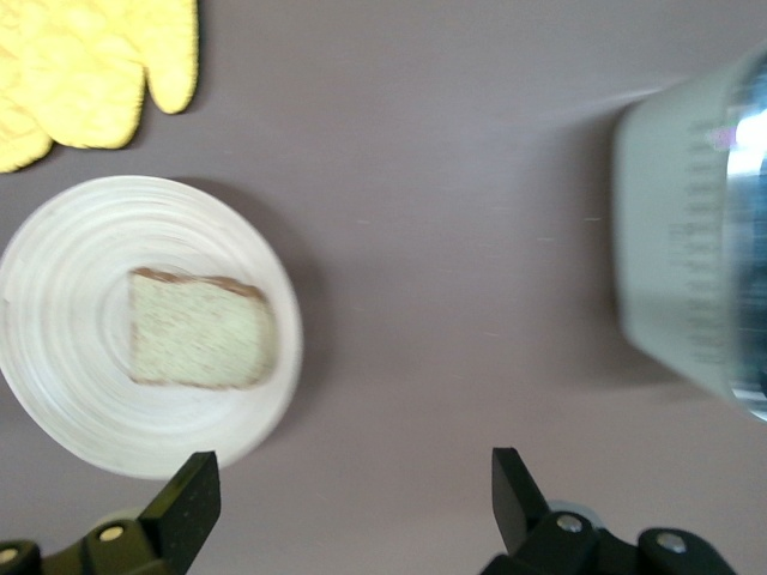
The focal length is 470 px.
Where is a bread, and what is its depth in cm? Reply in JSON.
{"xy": [198, 327], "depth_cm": 46.1}
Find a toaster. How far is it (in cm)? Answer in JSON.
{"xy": [695, 276], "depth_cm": 31.2}
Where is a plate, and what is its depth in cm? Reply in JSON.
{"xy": [72, 361], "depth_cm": 47.3}
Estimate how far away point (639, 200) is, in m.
0.380
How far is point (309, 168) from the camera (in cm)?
45.2
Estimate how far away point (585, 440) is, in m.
0.490
